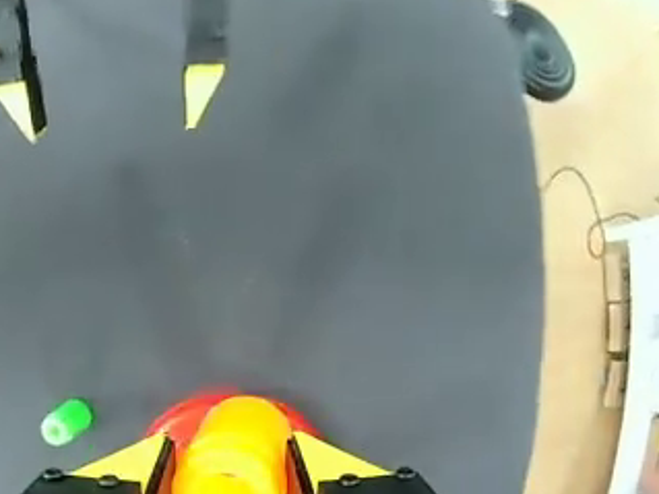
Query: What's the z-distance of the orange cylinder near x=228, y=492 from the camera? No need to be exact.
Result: Around 8 centimeters
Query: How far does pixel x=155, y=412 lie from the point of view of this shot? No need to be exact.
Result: Around 31 centimeters
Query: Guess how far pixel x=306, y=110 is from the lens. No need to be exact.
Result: Around 37 centimeters
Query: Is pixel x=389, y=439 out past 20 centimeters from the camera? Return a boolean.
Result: True
